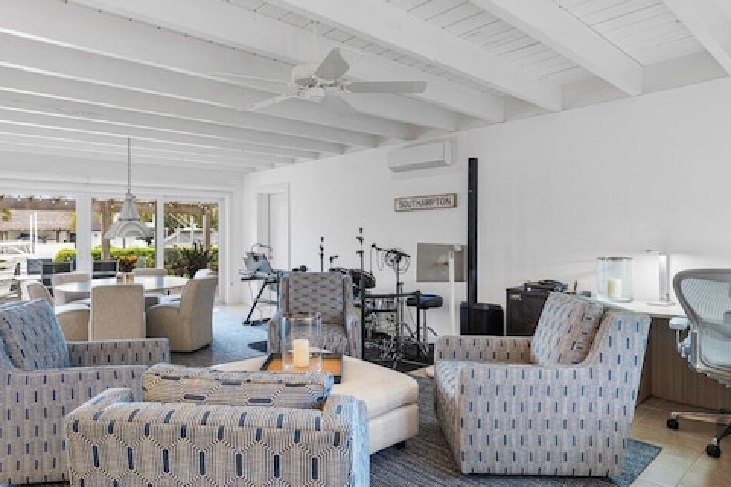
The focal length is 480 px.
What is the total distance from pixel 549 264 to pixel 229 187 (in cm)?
551

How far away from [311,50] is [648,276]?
3.07 m

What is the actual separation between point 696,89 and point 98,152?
21.3 ft

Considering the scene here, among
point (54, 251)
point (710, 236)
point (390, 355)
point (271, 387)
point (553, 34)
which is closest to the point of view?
point (271, 387)

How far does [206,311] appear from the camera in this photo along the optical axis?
5.22m

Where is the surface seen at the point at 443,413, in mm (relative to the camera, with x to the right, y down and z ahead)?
(444, 983, 2885)

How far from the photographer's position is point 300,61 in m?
2.96

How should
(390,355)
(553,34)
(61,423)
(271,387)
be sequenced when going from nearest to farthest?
(271,387)
(61,423)
(553,34)
(390,355)

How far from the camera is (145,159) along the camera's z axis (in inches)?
262

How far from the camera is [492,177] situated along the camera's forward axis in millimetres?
4896

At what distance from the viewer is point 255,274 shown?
6490 millimetres

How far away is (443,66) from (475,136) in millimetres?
2004

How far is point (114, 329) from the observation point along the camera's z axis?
440 centimetres

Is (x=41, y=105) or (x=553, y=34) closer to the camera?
(x=553, y=34)

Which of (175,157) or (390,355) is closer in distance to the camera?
(390,355)

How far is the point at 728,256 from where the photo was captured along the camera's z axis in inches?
142

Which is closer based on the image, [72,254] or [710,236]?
[710,236]

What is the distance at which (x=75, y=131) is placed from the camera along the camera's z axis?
475 centimetres

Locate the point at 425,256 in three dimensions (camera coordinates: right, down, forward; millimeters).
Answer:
(544, 114, 4540)

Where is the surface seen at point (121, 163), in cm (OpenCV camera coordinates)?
(-369, -121, 687)

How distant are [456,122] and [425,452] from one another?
3.41 meters

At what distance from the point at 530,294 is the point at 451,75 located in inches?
76.8

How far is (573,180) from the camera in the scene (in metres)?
4.35
